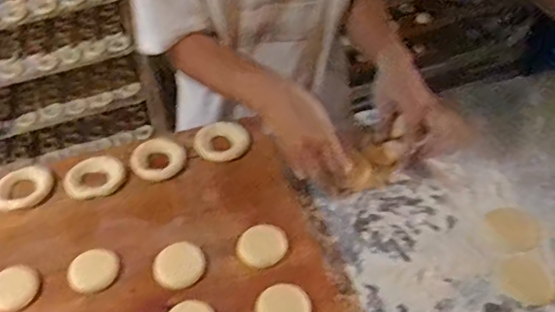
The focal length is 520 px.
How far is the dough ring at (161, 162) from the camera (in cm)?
77.3
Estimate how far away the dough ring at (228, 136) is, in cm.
79.2
